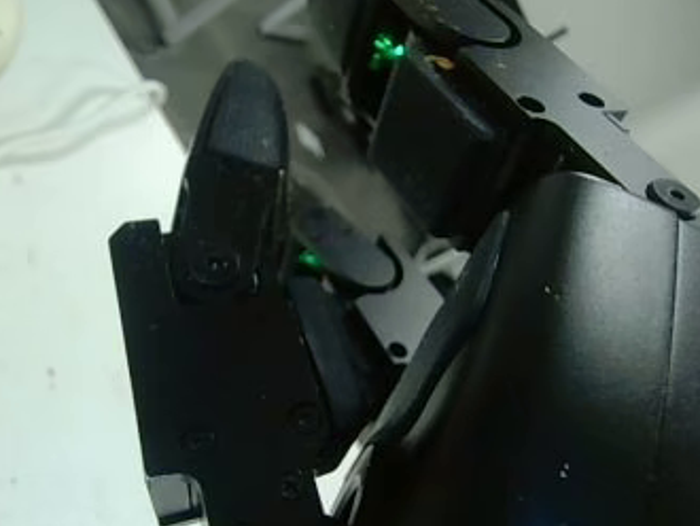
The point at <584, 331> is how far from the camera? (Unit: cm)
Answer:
About 6.3 cm from the camera.
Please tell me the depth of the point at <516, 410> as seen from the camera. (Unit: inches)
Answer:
The point at <516, 410> sits about 2.3 in away.
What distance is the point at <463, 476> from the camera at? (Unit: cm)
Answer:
I'd say 5.8 cm.
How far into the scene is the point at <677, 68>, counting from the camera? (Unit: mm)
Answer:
That's 3341 mm.
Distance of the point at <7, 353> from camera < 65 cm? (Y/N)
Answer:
Y.
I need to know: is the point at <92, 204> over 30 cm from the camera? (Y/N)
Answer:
Y.
